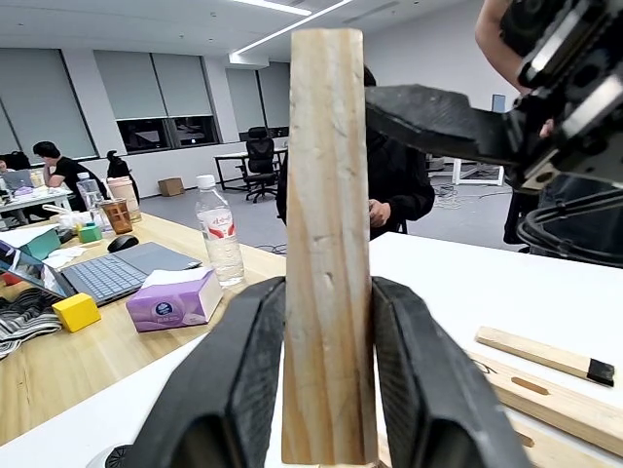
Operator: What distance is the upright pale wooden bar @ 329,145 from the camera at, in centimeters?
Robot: 9.5 centimeters
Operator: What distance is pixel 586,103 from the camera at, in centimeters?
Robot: 9.9 centimeters
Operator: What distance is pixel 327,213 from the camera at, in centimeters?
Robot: 9.2 centimeters
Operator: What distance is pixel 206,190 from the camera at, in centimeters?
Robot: 55.2 centimeters
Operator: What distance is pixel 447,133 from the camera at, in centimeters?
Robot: 11.2 centimeters
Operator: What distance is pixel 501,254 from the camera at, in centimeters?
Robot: 58.4 centimeters
